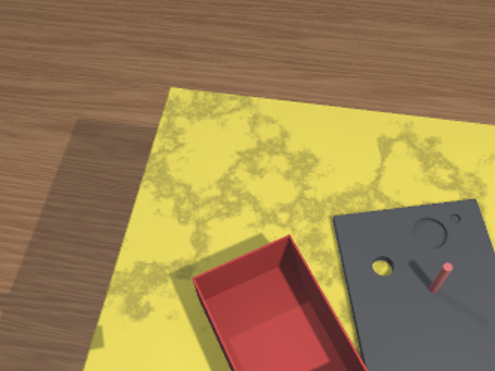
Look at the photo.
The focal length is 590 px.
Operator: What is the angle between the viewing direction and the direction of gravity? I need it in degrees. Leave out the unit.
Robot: 31
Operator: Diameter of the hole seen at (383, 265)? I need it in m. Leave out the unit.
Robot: 0.02
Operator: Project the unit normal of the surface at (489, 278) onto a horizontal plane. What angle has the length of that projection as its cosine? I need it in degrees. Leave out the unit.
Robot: 90
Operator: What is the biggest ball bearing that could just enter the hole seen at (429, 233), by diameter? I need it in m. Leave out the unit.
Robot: 0.03
